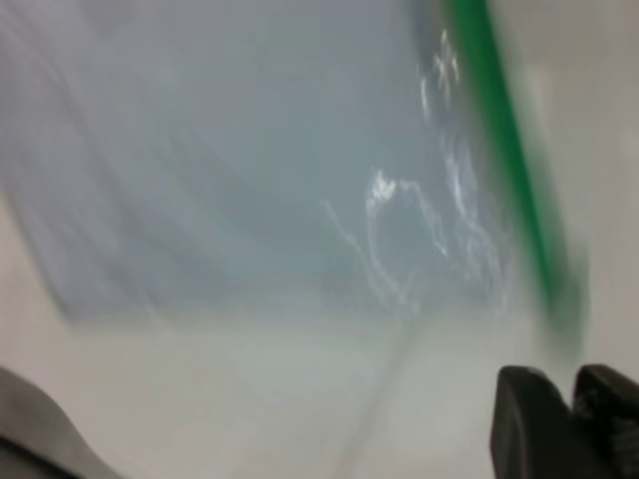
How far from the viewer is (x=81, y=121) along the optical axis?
0.255 meters

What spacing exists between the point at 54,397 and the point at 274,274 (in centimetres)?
13.2

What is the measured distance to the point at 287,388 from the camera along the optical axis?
280mm

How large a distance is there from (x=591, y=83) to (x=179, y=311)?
0.192m

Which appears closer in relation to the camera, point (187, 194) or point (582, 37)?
point (582, 37)

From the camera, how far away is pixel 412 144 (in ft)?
0.780

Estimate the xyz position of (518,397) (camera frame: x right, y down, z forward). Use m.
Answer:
(0.037, 0.027, 0.109)

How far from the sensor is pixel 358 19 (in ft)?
0.742

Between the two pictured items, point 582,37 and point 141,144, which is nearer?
point 582,37

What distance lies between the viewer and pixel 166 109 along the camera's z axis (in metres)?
0.248

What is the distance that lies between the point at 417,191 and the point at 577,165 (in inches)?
2.35

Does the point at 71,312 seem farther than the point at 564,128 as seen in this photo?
Yes

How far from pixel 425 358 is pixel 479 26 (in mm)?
136

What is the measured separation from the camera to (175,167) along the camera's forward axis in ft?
0.837

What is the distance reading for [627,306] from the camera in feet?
0.803

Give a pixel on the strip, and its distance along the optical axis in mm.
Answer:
(509,170), 235 mm

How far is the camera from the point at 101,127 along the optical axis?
0.836 feet

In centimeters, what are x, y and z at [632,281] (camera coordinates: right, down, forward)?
(12.5, 1.5, 24.1)
